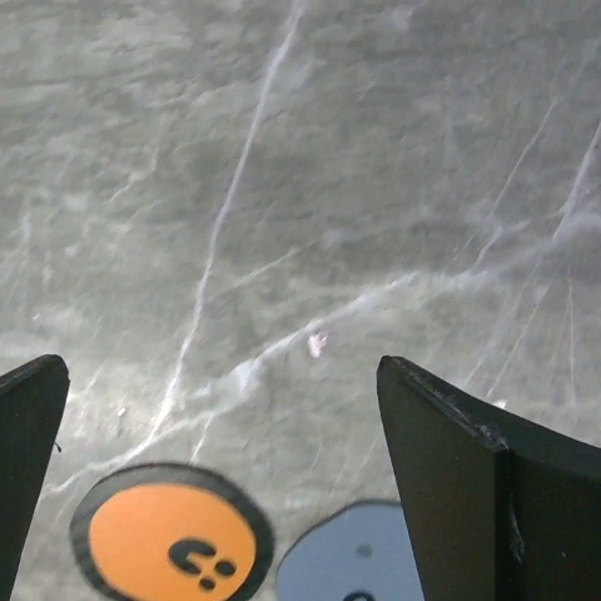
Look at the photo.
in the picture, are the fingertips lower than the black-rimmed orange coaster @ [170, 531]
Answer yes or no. no
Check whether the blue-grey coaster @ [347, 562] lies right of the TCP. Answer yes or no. yes
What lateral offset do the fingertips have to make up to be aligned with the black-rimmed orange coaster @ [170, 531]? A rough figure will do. left: 1 in
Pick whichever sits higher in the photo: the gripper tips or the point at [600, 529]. the gripper tips
